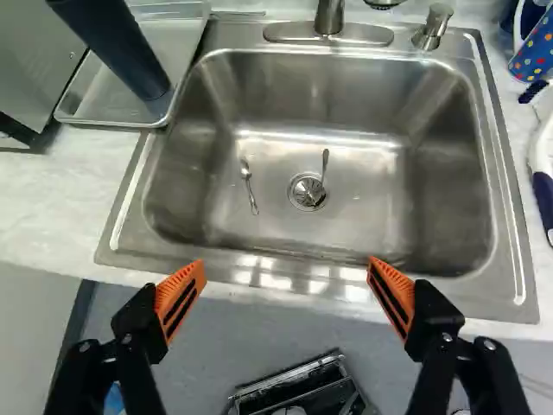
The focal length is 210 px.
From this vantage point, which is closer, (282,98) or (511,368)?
(511,368)

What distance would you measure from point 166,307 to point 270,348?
1101 millimetres

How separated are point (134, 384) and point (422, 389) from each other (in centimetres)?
11.9

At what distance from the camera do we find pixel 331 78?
0.443 m

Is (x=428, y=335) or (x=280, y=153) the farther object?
(x=280, y=153)

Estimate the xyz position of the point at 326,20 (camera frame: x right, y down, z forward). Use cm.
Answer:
(7.9, -36.4, 37.8)

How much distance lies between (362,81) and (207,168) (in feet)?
1.263

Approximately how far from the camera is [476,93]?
35.2cm

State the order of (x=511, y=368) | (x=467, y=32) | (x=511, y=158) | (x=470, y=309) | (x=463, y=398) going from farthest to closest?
(x=463, y=398), (x=467, y=32), (x=511, y=158), (x=470, y=309), (x=511, y=368)

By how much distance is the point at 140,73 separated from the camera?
13.71 inches

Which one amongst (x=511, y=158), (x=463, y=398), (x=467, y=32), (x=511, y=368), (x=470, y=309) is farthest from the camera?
(x=463, y=398)

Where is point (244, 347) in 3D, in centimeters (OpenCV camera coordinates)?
(-20.2, 66.5, 104.8)

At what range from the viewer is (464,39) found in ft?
1.294

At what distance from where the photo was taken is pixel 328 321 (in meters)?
1.058

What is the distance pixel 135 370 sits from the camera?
9.0 centimetres

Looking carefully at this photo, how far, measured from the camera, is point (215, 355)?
1044 millimetres

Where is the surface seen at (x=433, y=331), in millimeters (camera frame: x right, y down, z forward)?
(79, 61, 108)

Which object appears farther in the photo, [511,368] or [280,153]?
[280,153]

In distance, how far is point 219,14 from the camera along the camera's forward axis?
0.453 meters

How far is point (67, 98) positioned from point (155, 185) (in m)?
0.258

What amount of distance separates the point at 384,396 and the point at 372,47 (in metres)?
1.345

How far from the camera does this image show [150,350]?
4.46 inches

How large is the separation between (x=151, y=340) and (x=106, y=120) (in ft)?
1.478
